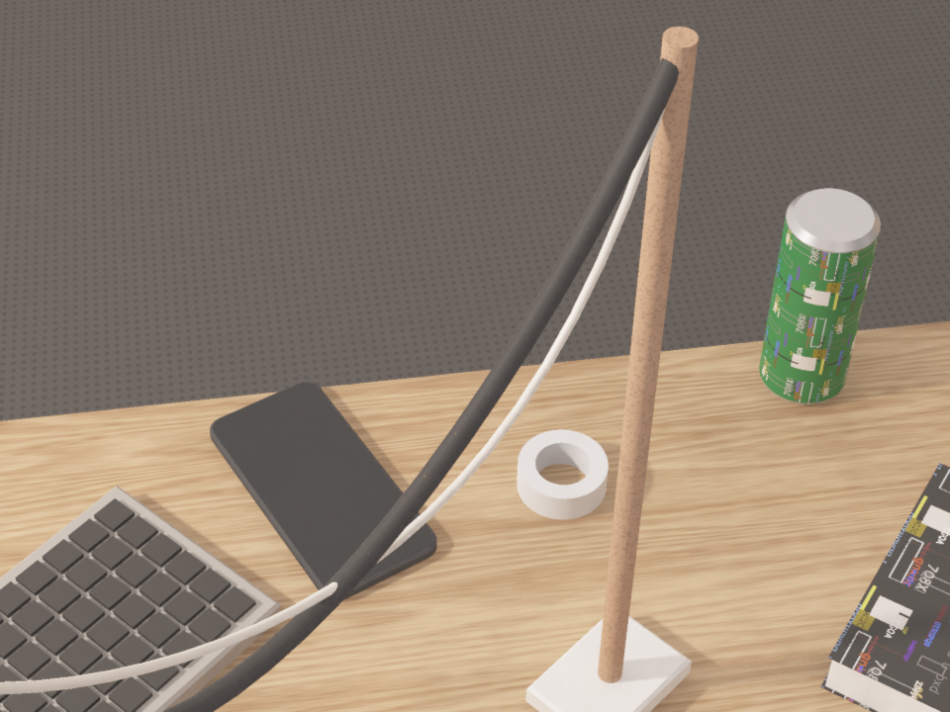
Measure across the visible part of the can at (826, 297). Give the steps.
True span ≈ 5.2 cm
Endpoints: (773, 287), (862, 305)
Span in pixels = √((862 - 773)² + (305 - 287)²) = 91 px
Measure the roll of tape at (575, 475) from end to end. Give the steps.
True span ≈ 5.1 cm
Endpoints: (518, 472), (607, 477)
Span in pixels = √((607 - 518)² + (477 - 472)²) = 89 px
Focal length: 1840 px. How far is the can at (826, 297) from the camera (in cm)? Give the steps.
Depth = focal length · true span / span in pixels = 1840 · 5.2 / 91 = 105.1 cm
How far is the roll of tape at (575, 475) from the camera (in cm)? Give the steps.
Depth = focal length · true span / span in pixels = 1840 · 5.1 / 89 = 105.4 cm
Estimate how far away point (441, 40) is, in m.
2.477
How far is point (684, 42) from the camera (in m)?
0.666
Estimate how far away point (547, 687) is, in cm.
95.7
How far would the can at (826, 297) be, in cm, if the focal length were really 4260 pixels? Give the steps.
Depth = focal length · true span / span in pixels = 4260 · 5.2 / 91 = 243.4 cm
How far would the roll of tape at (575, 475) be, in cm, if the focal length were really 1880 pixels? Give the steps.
Depth = focal length · true span / span in pixels = 1880 · 5.1 / 89 = 107.7 cm
